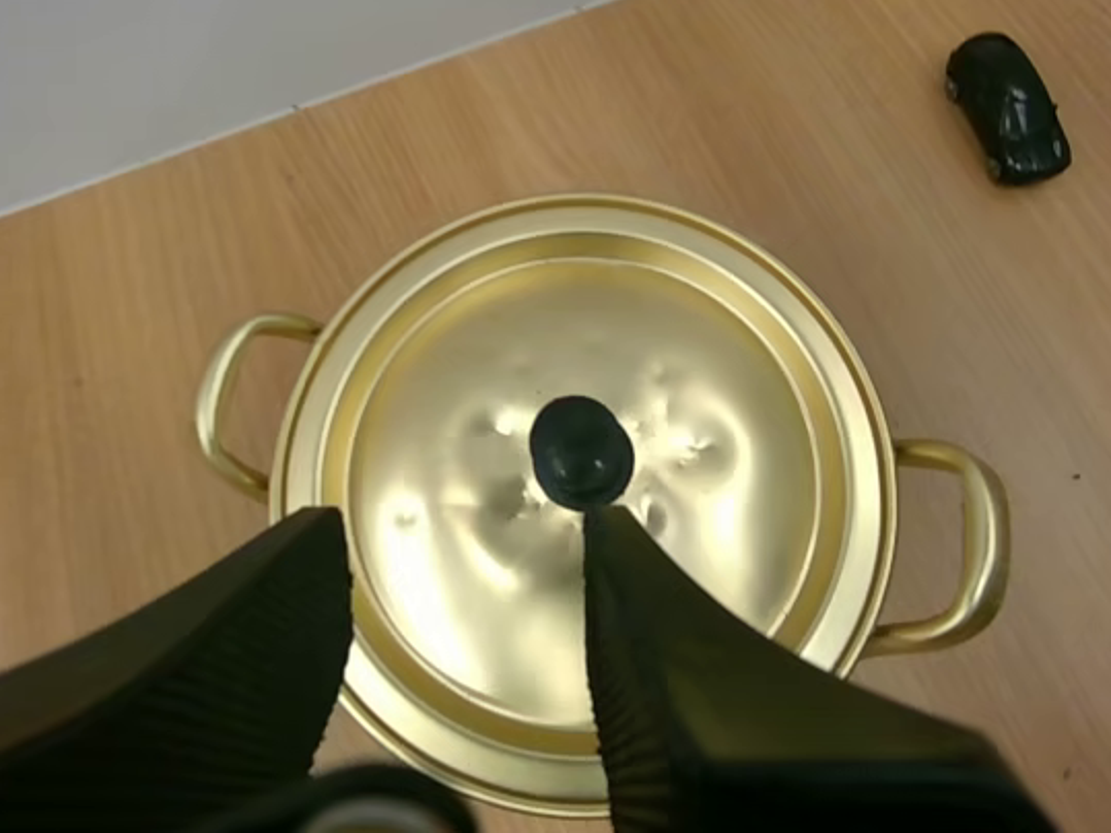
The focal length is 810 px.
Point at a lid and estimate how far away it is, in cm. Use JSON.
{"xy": [565, 357], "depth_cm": 23.3}
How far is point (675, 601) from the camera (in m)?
0.08
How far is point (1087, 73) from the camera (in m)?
0.34
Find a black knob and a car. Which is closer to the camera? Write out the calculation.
Black knob: pixel (584, 456), depth ≈ 19.5 cm
Car: pixel (996, 85), depth ≈ 31.8 cm
Comparison: 19.5 < 31.8
Answer: black knob
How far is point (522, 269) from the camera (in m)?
0.25
